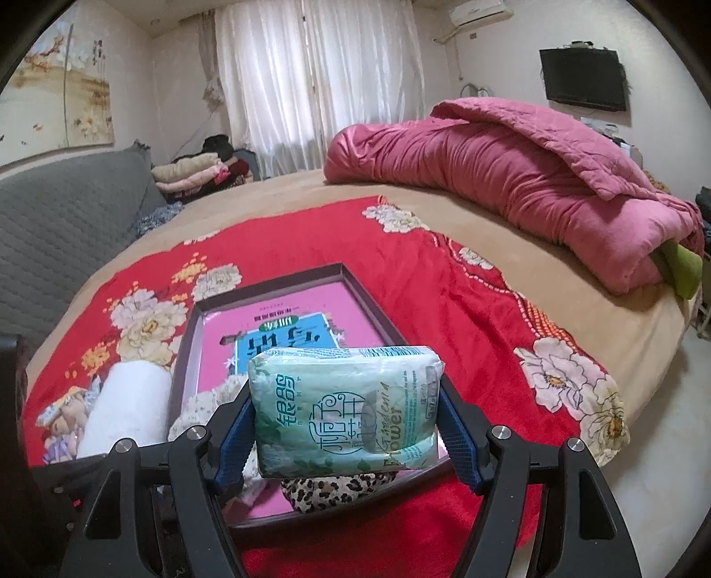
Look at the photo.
Estimate depth: the spot at pixel (290, 339). I need it in inches. Return JSON. Answer: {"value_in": 12.1}
The spot at pixel (252, 307) or the spot at pixel (178, 152): which one is farther away from the camera? Return JSON. Answer: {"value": "spot at pixel (178, 152)"}
Can you see whether the spot at pixel (398, 466) or the spot at pixel (529, 328) is farther from the camera? Return JSON. Answer: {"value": "spot at pixel (529, 328)"}
How far is the spot at pixel (290, 339) from the spot at pixel (252, 307), in inches? Return JSON. Answer: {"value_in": 3.8}
does the spot at pixel (338, 146) sit closer to the lens than the spot at pixel (405, 92) does
Return JSON. Answer: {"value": true}
how far apart the spot at pixel (405, 92) and the spot at pixel (178, 152)
I need it in inches. Return JSON. Answer: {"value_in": 98.6}
